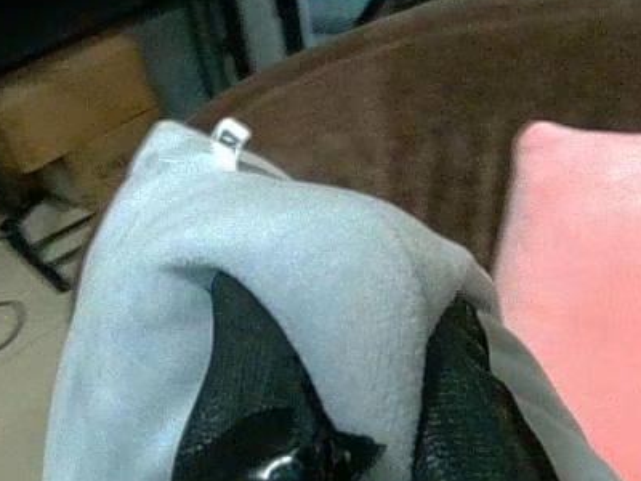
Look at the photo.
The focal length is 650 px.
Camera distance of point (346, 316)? about 6.2 cm
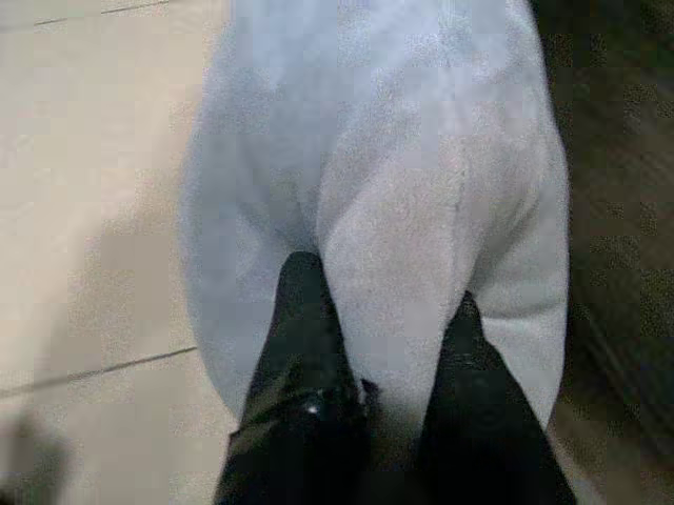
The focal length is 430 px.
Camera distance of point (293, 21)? about 9.2 cm
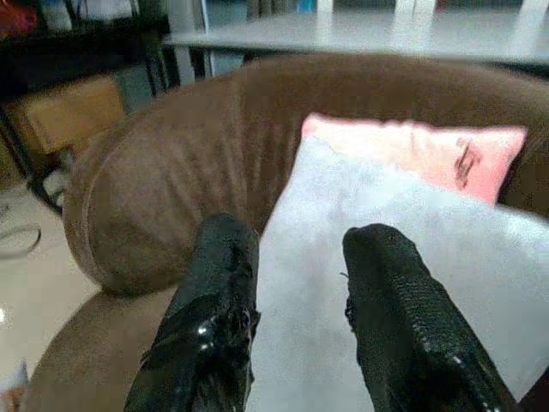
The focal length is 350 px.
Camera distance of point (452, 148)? about 40.6 cm
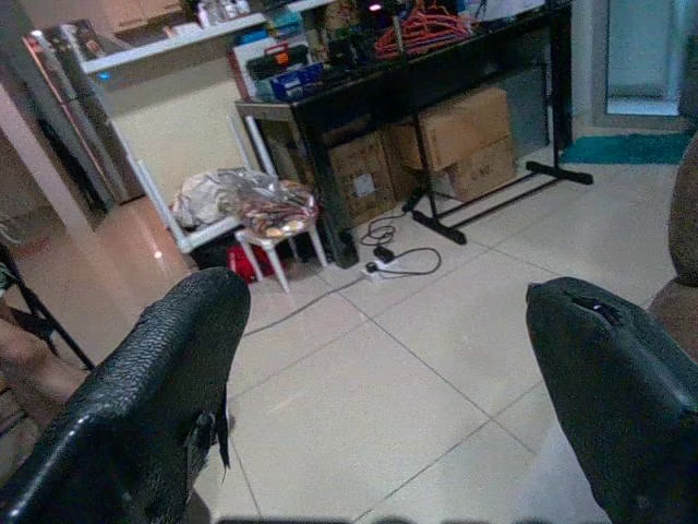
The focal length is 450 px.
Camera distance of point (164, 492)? about 6.5 cm
